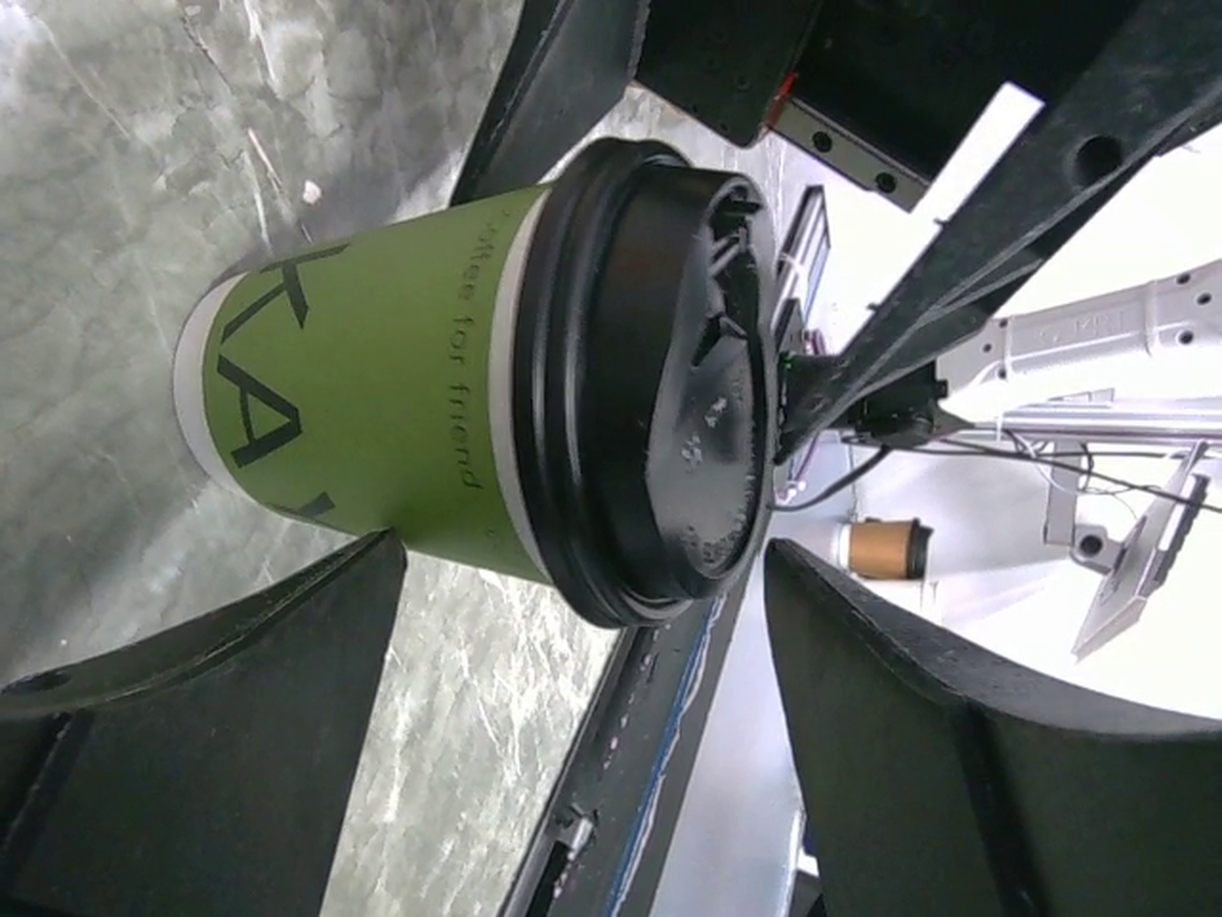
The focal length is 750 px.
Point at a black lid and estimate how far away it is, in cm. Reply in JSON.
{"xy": [646, 352], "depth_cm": 10.8}
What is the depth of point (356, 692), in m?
0.125
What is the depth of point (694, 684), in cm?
47.2
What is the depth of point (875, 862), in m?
0.087
